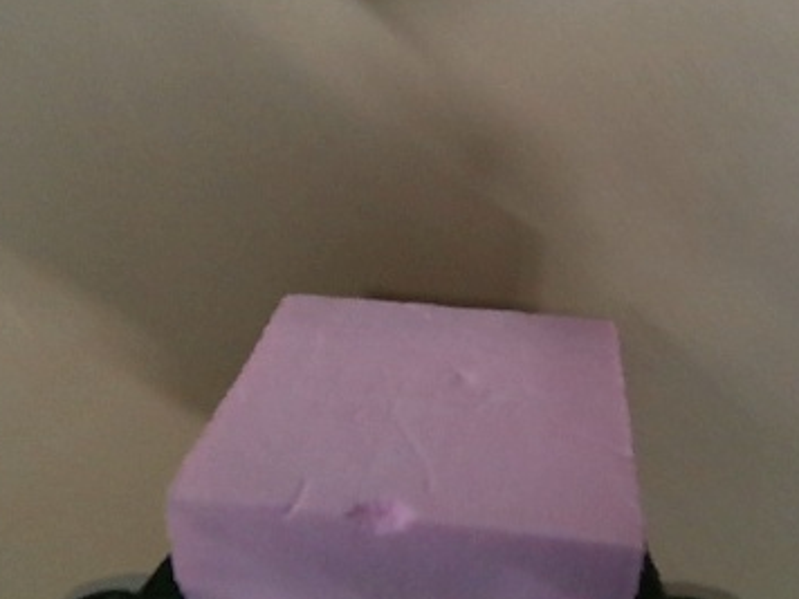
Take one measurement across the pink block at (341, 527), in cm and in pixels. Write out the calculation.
Physical span ≈ 6.1 cm
Endpoints: (171, 527), (640, 527)
Span in the image = 640 - 171 = 469 px
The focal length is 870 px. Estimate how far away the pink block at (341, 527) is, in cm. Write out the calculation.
Distance = focal length × physical span / span in the image = 870 × 6.1 / 469 = 11.3 cm
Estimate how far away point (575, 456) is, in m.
0.12
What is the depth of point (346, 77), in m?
0.17
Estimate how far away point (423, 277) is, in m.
0.19
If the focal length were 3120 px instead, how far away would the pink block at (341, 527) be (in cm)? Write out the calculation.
Distance = focal length × physical span / span in the image = 3120 × 6.1 / 469 = 40.6 cm
